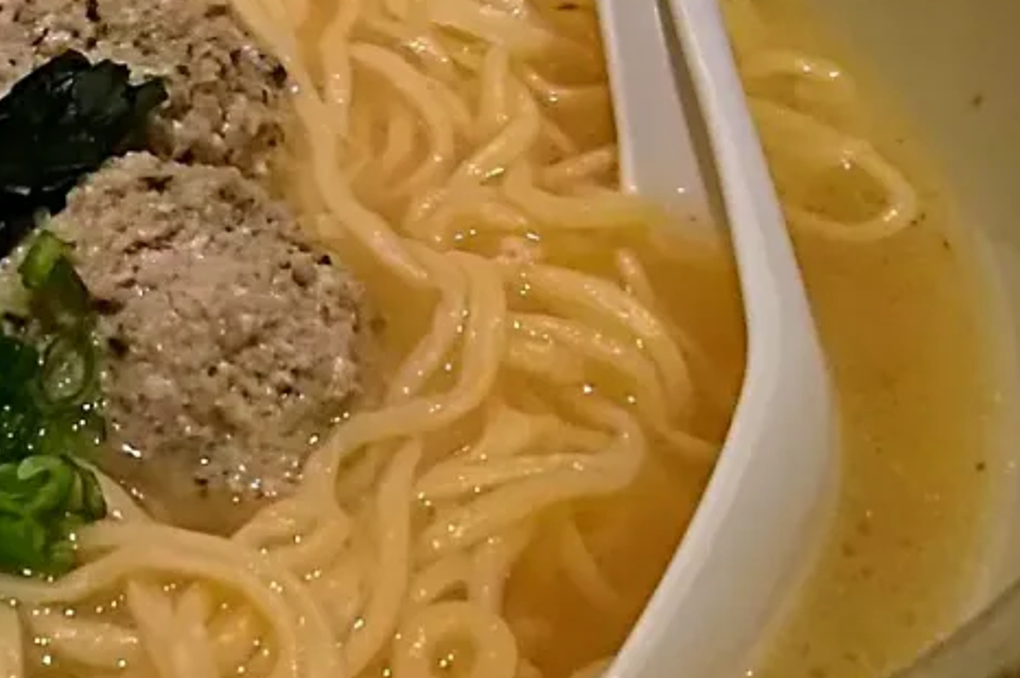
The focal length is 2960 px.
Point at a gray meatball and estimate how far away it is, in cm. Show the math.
Pixel: (209, 333)
Edges: (156, 158), (257, 504)
Size in the image = sqrt((257 - 156)**2 + (504 - 158)**2) = 360 px
Physical size ~ 3.6 cm
Distance = focal length * physical size / size in the image = 2960 * 3.6 / 360 = 29.6 cm
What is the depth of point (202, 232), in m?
0.302
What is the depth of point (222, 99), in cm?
32.1
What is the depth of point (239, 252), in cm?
30.1
